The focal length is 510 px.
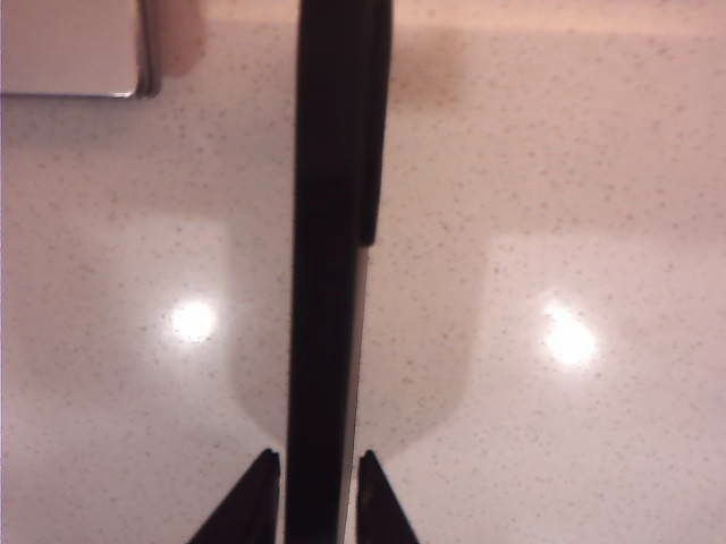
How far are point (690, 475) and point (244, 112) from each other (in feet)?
0.623

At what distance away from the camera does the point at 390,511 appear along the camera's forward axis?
3.17 inches

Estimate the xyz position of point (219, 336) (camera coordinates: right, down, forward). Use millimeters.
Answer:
(-50, 22, 171)

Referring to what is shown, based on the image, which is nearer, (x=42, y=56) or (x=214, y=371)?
(x=42, y=56)

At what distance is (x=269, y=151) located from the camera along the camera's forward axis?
15.3 cm

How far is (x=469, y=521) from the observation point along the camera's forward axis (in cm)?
19.1

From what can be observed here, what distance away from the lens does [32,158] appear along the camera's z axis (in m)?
0.157

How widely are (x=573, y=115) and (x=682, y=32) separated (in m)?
0.035

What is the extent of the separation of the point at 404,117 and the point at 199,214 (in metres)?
0.069

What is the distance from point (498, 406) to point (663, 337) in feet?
0.183

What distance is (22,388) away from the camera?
0.182m

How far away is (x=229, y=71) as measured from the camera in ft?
0.480

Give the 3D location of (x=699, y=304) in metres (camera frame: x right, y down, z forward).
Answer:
(0.101, 0.010, 0.159)

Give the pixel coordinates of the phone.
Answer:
(330,226)

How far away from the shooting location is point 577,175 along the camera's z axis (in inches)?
5.91

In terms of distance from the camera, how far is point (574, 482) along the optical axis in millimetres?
182

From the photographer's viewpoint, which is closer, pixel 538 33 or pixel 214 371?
pixel 538 33

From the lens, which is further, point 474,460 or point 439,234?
point 474,460
